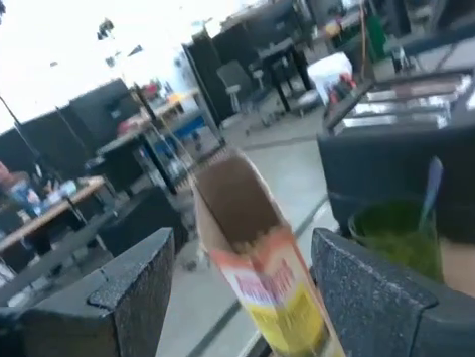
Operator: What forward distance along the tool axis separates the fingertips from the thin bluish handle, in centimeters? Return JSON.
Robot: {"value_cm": 23.1}
